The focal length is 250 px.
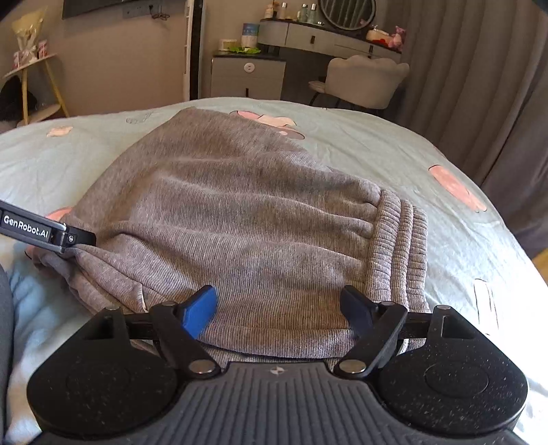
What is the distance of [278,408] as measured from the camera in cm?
4.4

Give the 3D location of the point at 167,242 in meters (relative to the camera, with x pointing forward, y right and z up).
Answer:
(0.152, -0.068, -0.006)

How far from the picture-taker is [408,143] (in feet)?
1.497

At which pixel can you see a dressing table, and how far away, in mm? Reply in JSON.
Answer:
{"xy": [325, 38], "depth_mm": 1110}

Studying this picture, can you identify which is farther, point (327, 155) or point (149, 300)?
point (327, 155)

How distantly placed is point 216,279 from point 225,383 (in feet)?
0.322

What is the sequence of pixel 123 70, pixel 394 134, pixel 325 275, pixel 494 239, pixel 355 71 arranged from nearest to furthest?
pixel 325 275, pixel 494 239, pixel 394 134, pixel 355 71, pixel 123 70

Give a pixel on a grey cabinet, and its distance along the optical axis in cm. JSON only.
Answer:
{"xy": [246, 79], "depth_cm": 121.2}

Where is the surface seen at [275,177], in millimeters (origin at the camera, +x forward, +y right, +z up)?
(195, 0, 43)

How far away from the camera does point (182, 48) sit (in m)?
1.330

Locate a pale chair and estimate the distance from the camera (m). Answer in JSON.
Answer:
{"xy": [363, 82], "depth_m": 1.113}

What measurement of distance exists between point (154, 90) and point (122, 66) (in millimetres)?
336

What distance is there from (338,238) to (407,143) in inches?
16.42

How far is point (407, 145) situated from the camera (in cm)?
44.2

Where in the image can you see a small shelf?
[46, 114]

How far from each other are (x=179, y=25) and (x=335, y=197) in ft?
6.032

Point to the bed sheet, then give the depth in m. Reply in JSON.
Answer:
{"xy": [445, 240], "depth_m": 0.246}

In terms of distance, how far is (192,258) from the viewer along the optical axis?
149mm

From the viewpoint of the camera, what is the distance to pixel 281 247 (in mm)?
159

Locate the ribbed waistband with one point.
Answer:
(401, 246)

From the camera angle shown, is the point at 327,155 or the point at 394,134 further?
the point at 394,134

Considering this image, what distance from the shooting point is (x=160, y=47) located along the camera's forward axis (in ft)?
4.197

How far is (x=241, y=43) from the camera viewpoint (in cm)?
130.7
